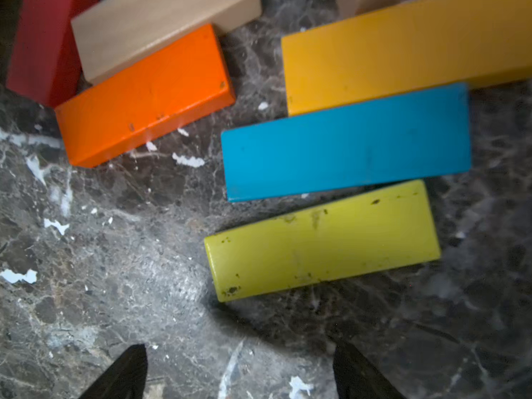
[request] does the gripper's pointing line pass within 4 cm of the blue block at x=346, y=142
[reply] no
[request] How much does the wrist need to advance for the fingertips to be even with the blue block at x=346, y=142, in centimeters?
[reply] about 3.6 cm
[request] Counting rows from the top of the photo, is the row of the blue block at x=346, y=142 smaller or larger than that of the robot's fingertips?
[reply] smaller
